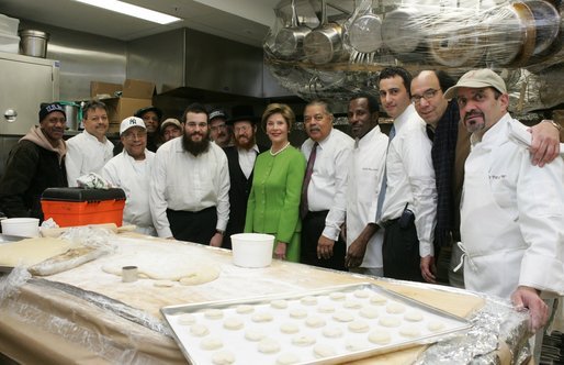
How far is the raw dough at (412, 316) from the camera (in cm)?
98.4
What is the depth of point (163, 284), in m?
1.202
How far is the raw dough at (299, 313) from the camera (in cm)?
100.0
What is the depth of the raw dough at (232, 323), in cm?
94.0
